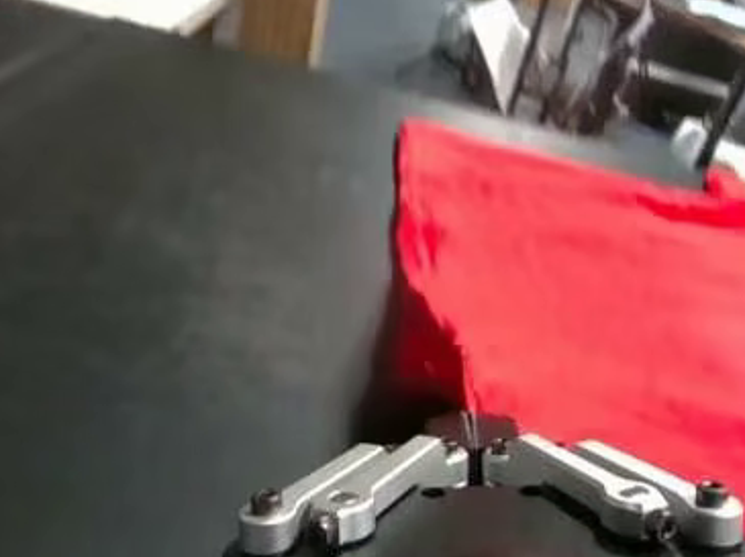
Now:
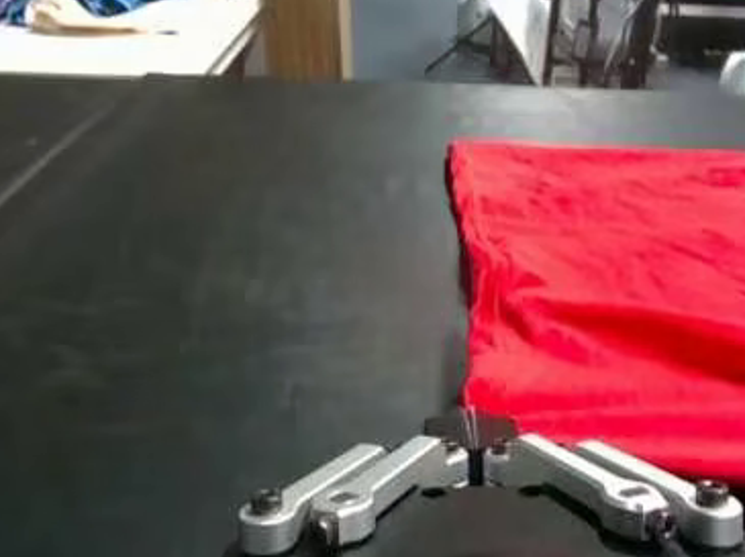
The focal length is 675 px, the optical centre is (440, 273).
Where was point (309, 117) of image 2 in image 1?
[265, 93]
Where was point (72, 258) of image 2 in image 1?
[1, 178]
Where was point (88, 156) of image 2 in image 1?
[37, 83]
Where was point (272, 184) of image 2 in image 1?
[215, 150]
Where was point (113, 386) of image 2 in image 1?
[19, 306]
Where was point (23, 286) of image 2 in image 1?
out of view
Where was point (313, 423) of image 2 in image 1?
[204, 375]
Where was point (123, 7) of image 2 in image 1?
out of view
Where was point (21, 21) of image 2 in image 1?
out of view
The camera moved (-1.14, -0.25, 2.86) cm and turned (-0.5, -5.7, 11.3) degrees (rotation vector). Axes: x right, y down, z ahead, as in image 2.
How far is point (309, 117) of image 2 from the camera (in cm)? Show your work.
Same point in image 1: (265, 93)
Lens distortion: small
Corrected for the turn = (265, 93) rotated by (0.5, 5.7, -11.3) degrees = (303, 121)
Shift in x = 303 − 309 = -6 px, too small to triangulate
Estimated depth ≈ 55.9 cm
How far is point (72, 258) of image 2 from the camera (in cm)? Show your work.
Same point in image 1: (1, 178)
Lens distortion: small
Corrected for the turn = (1, 178) rotated by (0.5, 5.7, -11.3) degrees = (81, 254)
Shift in x = 81 − 72 = 9 px, too small to triangulate
Estimated depth ≈ 36.1 cm
